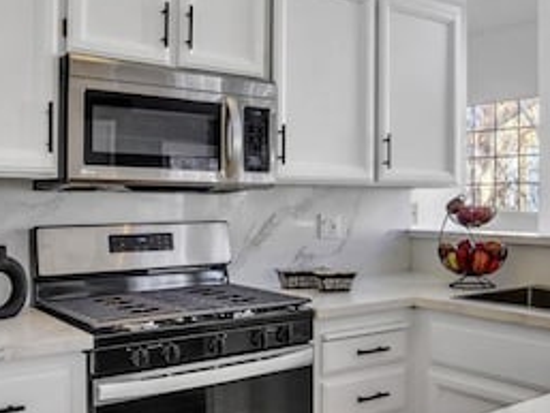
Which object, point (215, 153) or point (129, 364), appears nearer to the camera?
point (129, 364)

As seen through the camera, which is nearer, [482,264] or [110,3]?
[110,3]

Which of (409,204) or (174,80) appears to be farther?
(409,204)

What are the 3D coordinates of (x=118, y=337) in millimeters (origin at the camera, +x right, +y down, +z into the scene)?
(-413, 350, 1881)

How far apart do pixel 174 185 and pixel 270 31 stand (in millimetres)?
683

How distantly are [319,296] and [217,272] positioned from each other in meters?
0.43

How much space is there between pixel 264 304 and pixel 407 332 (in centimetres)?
69

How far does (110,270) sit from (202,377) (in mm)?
663

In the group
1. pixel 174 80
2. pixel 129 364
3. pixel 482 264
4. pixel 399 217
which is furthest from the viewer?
pixel 399 217

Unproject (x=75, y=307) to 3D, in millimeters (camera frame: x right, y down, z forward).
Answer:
(-622, 318, 2228)

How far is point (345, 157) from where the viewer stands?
2798mm

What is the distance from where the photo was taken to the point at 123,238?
8.30 feet

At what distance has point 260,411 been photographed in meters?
2.17

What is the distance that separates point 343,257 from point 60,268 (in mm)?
1332

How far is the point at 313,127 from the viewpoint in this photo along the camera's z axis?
270cm

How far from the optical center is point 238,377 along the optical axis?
2.08 meters

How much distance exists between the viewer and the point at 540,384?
2.18m

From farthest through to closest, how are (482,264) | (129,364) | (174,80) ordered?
(482,264)
(174,80)
(129,364)

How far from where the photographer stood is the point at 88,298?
240 centimetres

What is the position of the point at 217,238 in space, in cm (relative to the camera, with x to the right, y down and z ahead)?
(-22, 13, 275)

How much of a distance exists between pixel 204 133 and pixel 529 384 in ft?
4.52

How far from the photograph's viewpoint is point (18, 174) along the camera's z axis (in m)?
2.08

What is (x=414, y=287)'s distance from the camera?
2.85 m
